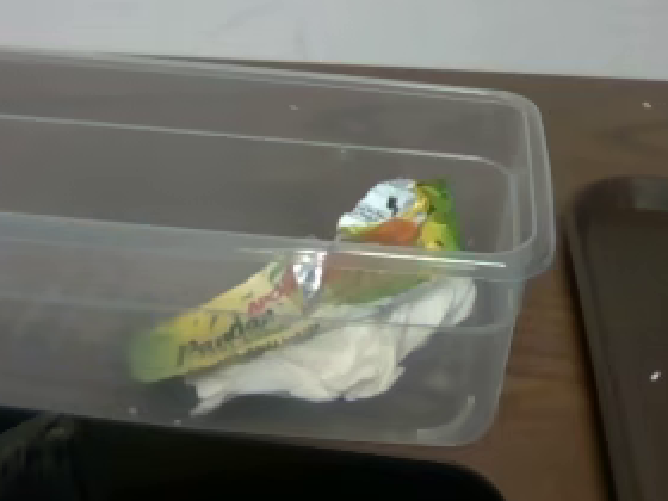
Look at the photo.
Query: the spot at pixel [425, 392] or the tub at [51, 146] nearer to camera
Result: The spot at pixel [425, 392].
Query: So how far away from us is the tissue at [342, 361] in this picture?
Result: 27.3 centimetres.
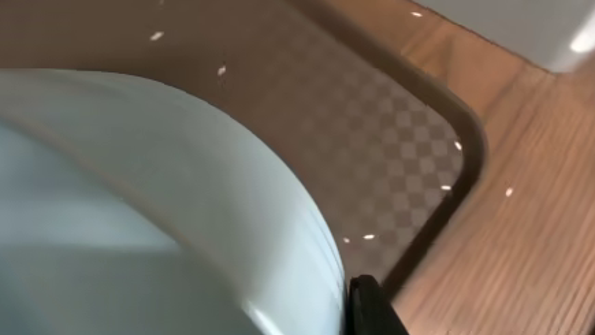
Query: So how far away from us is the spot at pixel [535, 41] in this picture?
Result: 32.5 centimetres.
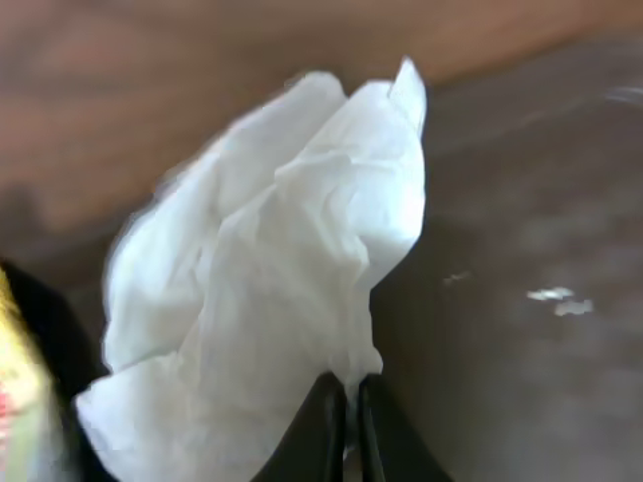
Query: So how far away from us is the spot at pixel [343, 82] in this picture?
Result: 15.9 centimetres.
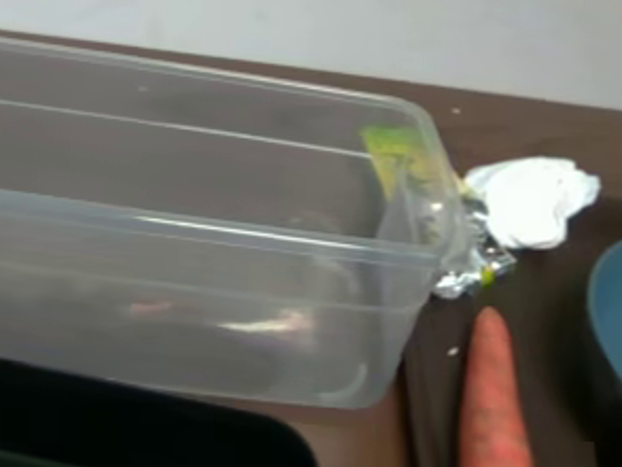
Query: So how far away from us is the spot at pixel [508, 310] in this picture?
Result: 38.4 centimetres.
